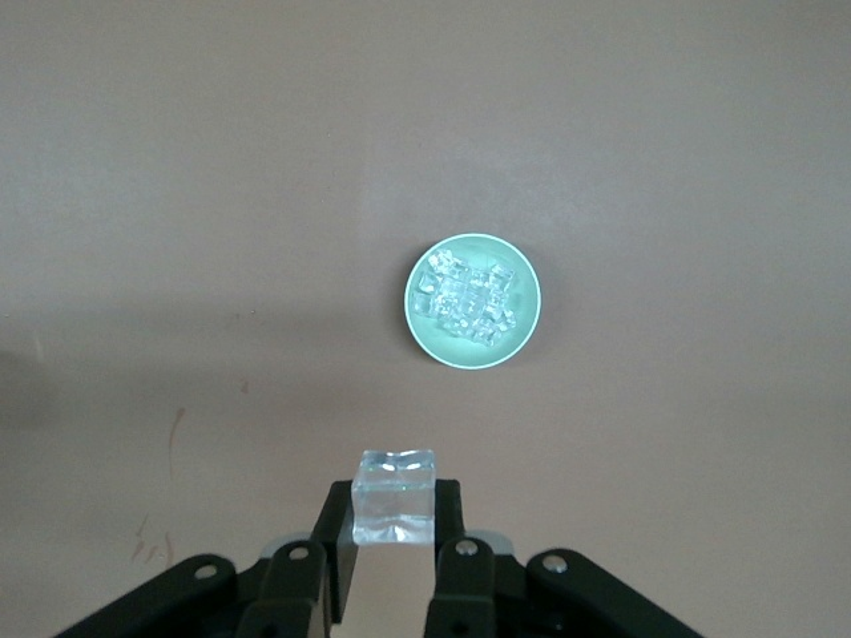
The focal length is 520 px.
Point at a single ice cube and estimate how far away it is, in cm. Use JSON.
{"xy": [395, 496], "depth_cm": 14.4}
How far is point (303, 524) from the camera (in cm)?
59.2
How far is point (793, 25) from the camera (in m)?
0.532
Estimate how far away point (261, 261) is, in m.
0.546
